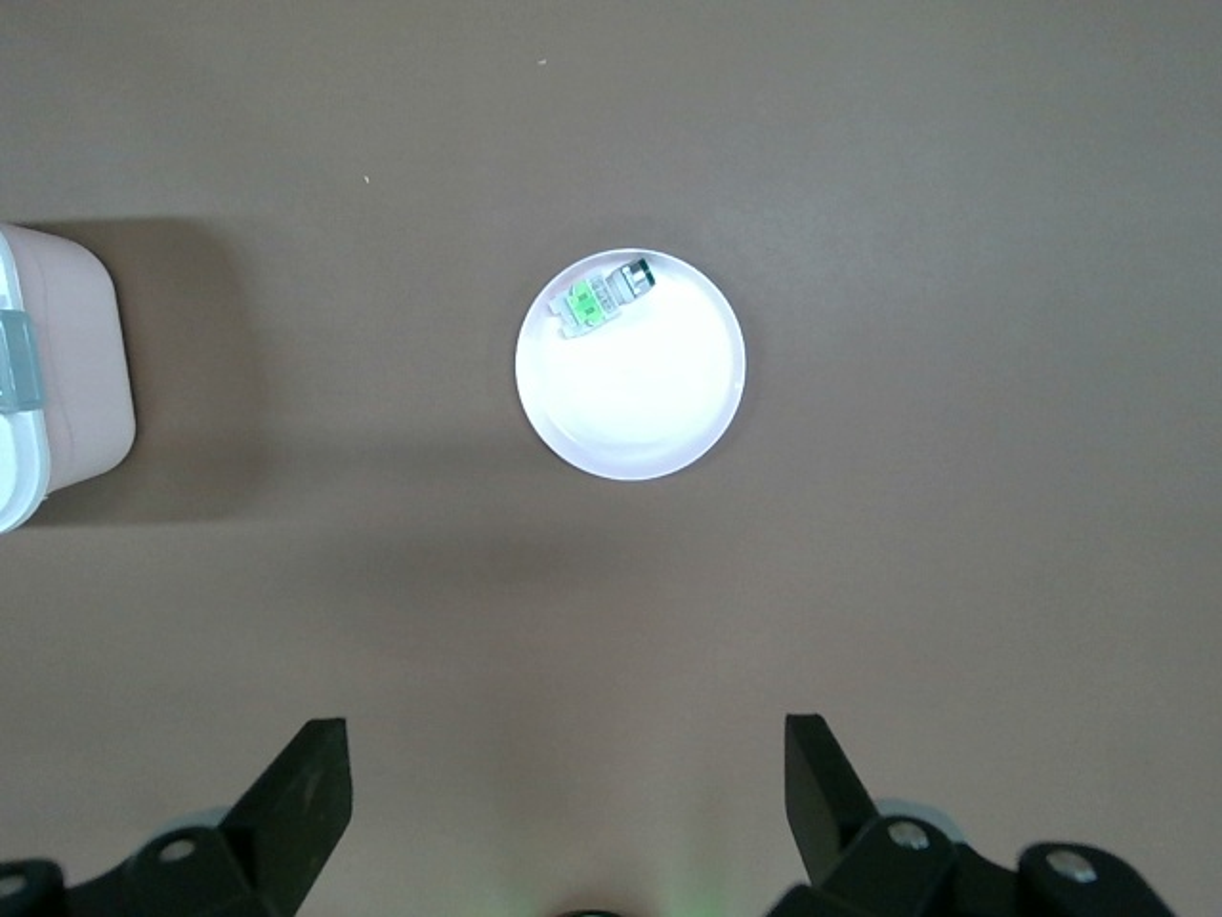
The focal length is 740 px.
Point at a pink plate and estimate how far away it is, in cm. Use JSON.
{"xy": [650, 411], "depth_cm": 61.4}
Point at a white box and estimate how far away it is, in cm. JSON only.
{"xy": [58, 363], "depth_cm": 52.7}
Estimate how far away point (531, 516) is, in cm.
63.7
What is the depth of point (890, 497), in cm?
62.1
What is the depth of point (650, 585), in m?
0.644
